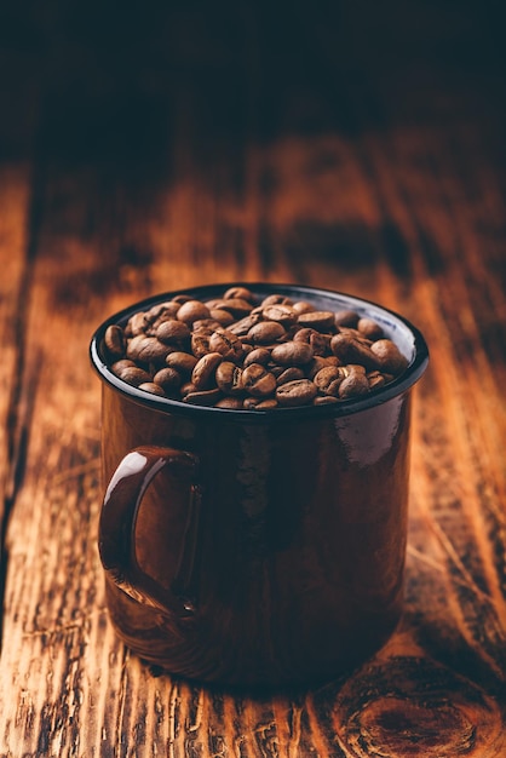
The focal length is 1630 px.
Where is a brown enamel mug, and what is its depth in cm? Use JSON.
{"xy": [258, 520], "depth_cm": 40.1}
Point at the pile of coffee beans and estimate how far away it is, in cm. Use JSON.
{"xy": [252, 352], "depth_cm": 41.1}
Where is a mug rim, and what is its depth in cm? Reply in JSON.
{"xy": [269, 413], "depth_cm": 38.8}
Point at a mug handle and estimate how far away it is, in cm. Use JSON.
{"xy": [126, 522], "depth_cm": 39.5}
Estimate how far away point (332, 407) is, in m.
0.392
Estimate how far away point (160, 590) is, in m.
0.406
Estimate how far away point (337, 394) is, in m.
0.404
